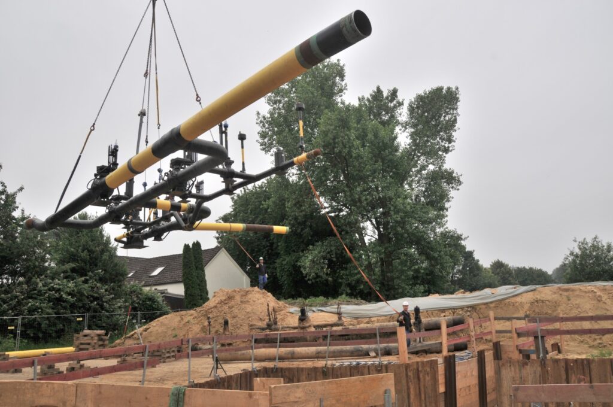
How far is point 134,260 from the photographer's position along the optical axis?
46188mm

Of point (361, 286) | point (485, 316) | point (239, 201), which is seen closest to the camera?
point (485, 316)

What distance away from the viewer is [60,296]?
81.3ft

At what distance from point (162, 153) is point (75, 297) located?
2281 centimetres

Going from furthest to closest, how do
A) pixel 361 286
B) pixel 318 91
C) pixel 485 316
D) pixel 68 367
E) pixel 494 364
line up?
pixel 318 91, pixel 361 286, pixel 485 316, pixel 68 367, pixel 494 364

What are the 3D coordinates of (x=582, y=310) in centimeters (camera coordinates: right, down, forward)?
(1084, 422, 1998)

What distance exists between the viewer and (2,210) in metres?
24.9

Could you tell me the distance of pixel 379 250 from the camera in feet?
99.5

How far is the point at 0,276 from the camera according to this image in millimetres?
24203

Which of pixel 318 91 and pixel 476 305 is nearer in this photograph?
pixel 476 305

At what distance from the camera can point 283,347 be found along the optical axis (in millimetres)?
14609

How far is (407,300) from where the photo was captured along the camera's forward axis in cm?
2208

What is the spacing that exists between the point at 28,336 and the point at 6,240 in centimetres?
479

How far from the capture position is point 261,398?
339cm

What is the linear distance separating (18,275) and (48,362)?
19142mm

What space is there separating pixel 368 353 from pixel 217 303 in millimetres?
11201

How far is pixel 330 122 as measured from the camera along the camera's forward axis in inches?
1264

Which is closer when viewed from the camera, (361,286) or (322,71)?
(361,286)

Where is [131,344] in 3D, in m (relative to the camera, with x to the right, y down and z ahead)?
(-7.82, 6.32, 22.78)

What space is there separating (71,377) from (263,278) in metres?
16.9

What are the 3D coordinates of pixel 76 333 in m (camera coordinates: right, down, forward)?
(-11.35, 6.39, 25.06)

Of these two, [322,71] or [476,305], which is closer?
[476,305]

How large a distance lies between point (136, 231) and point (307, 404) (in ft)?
29.9
